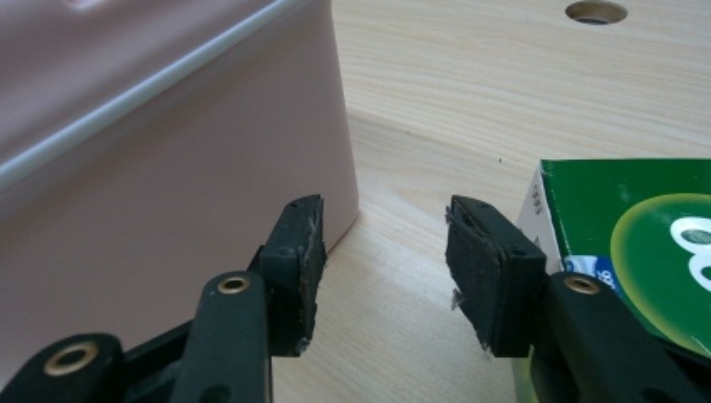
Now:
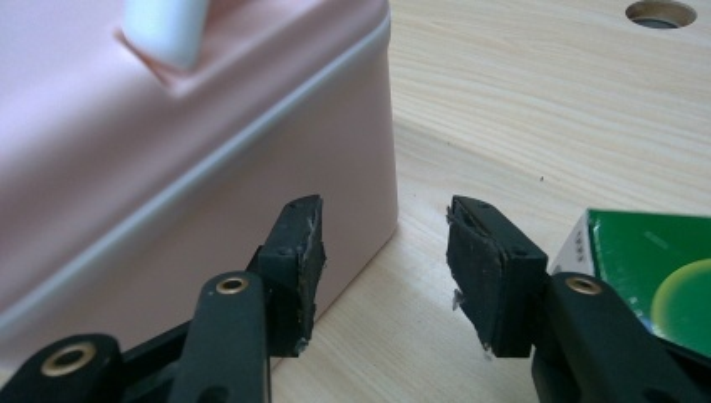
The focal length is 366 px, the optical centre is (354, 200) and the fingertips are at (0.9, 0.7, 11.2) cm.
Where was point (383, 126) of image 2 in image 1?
[332, 93]
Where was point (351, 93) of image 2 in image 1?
[294, 48]
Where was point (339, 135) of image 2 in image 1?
[285, 95]
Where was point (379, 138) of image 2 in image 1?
[331, 107]
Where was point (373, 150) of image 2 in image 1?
[324, 120]
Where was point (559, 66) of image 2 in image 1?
[509, 59]
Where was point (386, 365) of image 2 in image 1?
[352, 353]
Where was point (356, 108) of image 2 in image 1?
[302, 67]
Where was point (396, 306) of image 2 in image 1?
[360, 292]
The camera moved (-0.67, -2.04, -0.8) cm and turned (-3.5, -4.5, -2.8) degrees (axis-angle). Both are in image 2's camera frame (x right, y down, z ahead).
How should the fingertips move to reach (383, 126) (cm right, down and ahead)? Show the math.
Same point in image 1: (332, 93)
Lens distortion: small
Corrected for the turn = (332, 93) rotated by (3.5, 4.5, 2.8) degrees = (367, 68)
Shift in y = 68 - 126 = -58 px
Pixels from centre = 68 - 200 = -132 px
Depth = (focal length * move down - pixels from centre * move ahead) / shift = (366 * (-2.04) - (-132) * (-0.8)) / (-58) = (-746.64 - 105.6) / (-58) = -852.24 / (-58) = 14.7 cm
Right of the camera = (x - centre x) * depth / focal length = (383 - 354) * 14.7 / 366 = 1.2 cm
Down from the camera = (y - centre y) * depth / focal length = (126 - 200) * 14.7 / 366 = -3.0 cm
From the fingertips = (right, down, depth) - fingertips = (1.2, -3.0, 14.7) - (0.9, 0.7, 11.2) = (0.3, -3.7, 3.5) cm
Would closing now pinch that exact spot? no
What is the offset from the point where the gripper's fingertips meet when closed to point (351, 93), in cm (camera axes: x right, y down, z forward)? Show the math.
Same point in image 1: (294, 48)
Lens distortion: small
Corrected for the turn = (294, 48) rotated by (3.5, 4.5, 2.8) degrees = (330, 20)
Shift in y = 20 - 93 = -73 px
Pixels from centre = 20 - 200 = -180 px
Depth = (focal length * move down - pixels from centre * move ahead) / shift = (366 * (-2.04) - (-180) * (-0.8)) / (-73) = (-746.64 - 144) / (-73) = -890.64 / (-73) = 12.2 cm
Right of the camera = (x - centre x) * depth / focal length = (351 - 354) * 12.2 / 366 = -0.1 cm
Down from the camera = (y - centre y) * depth / focal length = (93 - 200) * 12.2 / 366 = -3.6 cm
From the fingertips = (right, down, depth) - fingertips = (-0.1, -3.6, 12.2) - (0.9, 0.7, 11.2) = (-1.0, -4.3, 1.0) cm
Would closing now pinch that exact spot? no
